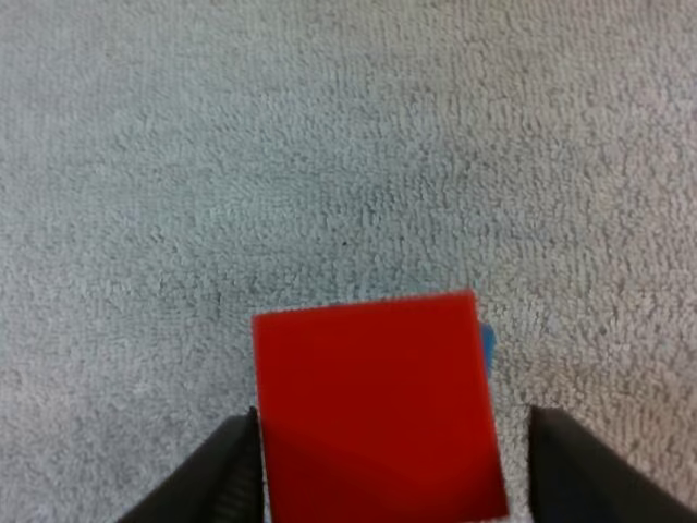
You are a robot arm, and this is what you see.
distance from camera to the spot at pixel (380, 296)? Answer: From where the picture was taken, the spot at pixel (380, 296) is about 191 mm away.
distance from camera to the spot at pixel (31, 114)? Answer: From where the picture was taken, the spot at pixel (31, 114) is about 206 mm away.
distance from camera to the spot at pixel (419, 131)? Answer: From where the picture was taken, the spot at pixel (419, 131) is about 200 mm away.
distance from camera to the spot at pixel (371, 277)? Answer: From where the picture was taken, the spot at pixel (371, 277) is about 193 mm away.
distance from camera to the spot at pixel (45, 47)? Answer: From where the picture was taken, the spot at pixel (45, 47) is about 210 mm away.
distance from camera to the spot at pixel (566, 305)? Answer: From where the picture was taken, the spot at pixel (566, 305) is about 189 mm away.
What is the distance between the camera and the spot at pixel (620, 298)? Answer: The spot at pixel (620, 298) lies at roughly 189 mm from the camera.
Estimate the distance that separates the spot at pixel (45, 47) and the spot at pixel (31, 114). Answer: The distance separating the spot at pixel (45, 47) and the spot at pixel (31, 114) is roughly 22 mm.
